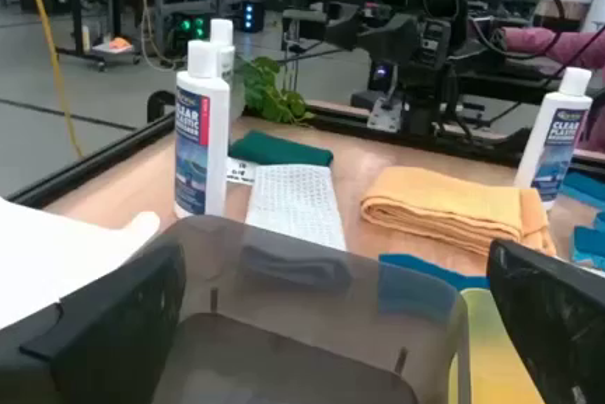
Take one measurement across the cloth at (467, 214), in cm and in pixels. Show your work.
Actual size ≈ 19.4 cm
Edges: (364, 195), (548, 229)
Size in the image = sqrt((548 - 364)^2 + (229 - 195)^2) = 187 px
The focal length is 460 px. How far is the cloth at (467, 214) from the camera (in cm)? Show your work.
Depth = focal length * actual size / size in the image = 460 * 19.4 / 187 = 47.7 cm
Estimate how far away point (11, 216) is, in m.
0.351
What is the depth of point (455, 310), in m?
0.274
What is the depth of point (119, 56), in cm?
436.8
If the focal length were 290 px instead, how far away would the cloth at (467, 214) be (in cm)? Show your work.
Depth = focal length * actual size / size in the image = 290 * 19.4 / 187 = 30.1 cm
